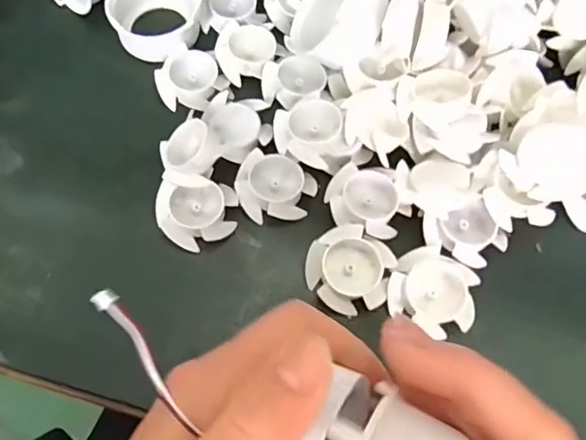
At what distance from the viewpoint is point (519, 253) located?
292 millimetres

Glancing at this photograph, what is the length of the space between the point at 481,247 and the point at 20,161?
0.24 m

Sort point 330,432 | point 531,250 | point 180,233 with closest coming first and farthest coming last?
1. point 330,432
2. point 180,233
3. point 531,250

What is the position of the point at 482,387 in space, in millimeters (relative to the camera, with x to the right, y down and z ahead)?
(51, 45, 158)

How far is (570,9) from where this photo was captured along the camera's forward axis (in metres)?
0.30

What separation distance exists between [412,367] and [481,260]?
0.14 m

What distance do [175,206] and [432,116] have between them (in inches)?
5.40

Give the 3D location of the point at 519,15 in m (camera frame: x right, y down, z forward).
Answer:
(0.118, -0.109, 0.300)

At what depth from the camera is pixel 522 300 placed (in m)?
0.29

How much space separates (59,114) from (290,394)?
229mm

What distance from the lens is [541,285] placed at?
29.0 centimetres

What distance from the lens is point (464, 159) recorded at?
11.12 inches

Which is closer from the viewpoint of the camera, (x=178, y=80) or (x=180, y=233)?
(x=180, y=233)

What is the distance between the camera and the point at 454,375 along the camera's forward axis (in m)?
0.16

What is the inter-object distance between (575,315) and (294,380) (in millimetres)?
193

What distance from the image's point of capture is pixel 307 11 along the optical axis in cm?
31.3

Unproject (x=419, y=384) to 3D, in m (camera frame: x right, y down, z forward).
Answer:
(0.034, 0.045, 0.160)

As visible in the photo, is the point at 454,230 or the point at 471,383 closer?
the point at 471,383

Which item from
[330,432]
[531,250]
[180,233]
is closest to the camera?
[330,432]

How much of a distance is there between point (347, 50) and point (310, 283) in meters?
0.12

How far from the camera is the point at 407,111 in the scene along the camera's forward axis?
0.29 meters

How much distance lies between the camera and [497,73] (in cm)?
28.5

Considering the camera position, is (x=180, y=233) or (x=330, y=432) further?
(x=180, y=233)
